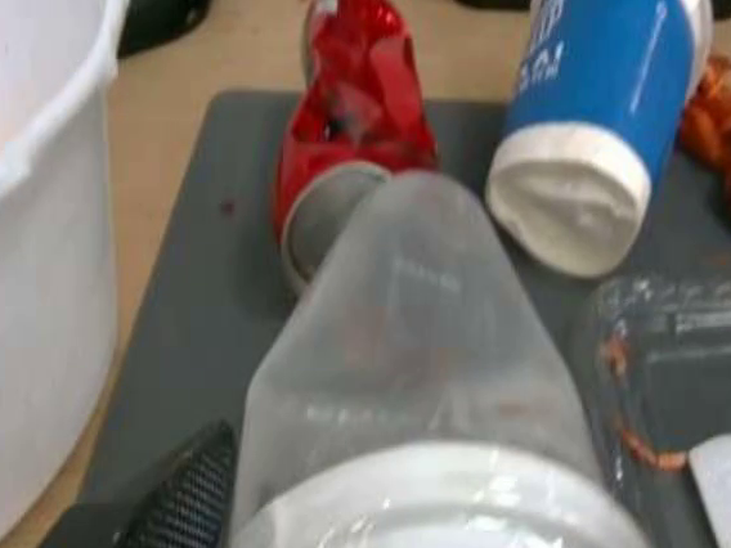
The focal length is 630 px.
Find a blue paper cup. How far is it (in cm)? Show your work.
Location: (600, 86)
Edge pixels: (519, 71), (684, 111)
Span in the image = √((684 − 519)² + (111 − 71)²) = 170 px
True span ≈ 7.4 cm
Distance = focal length × true span / span in the image = 630 × 7.4 / 170 = 27.4 cm
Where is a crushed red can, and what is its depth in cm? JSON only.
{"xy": [355, 115], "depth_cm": 24.6}
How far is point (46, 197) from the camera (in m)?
0.147
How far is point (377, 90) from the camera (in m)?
0.263
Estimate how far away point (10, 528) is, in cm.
18.3
